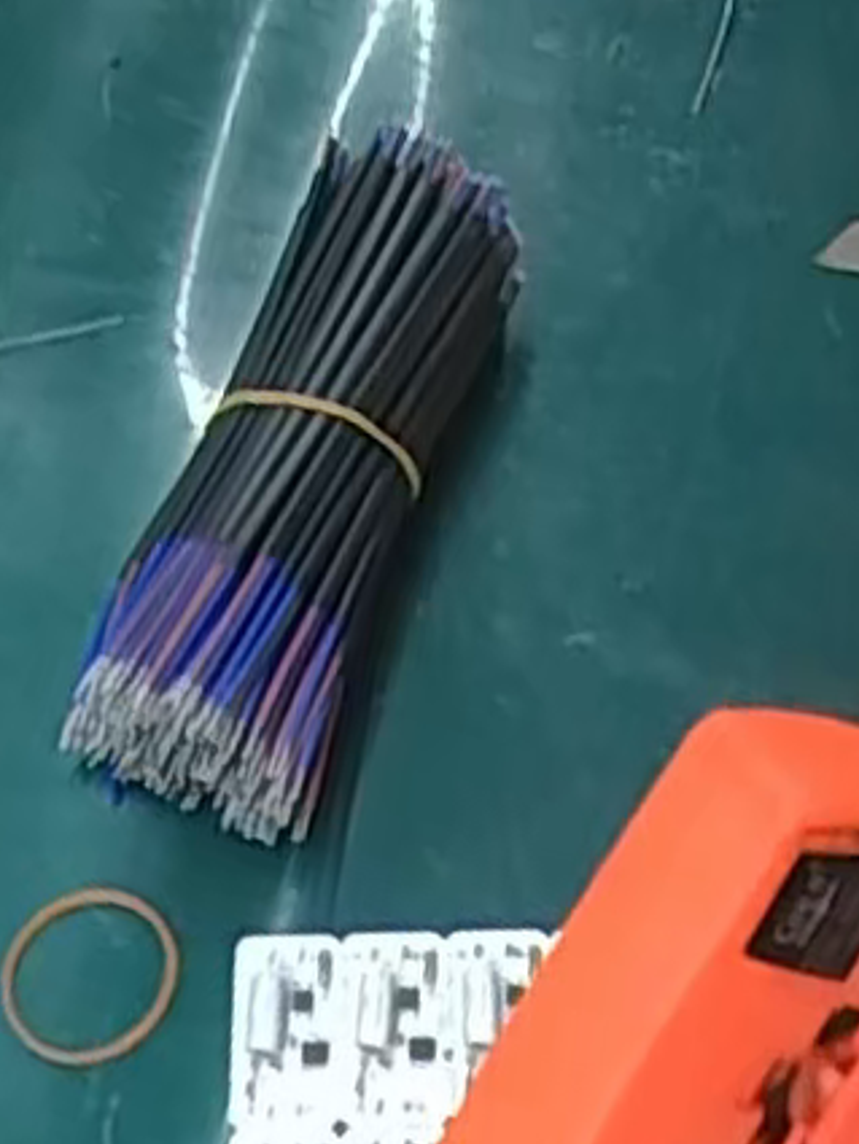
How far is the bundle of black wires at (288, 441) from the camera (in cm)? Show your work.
Edge pixels: (433, 143), (171, 805)
Physical size ≈ 15.0 cm
Size in the image = √((433 − 171)² + (805 − 143)²) = 712 px
Focal length ≈ 1770 px
Depth = focal length × physical size / size in the image = 1770 × 15.0 / 712 = 37.3 cm
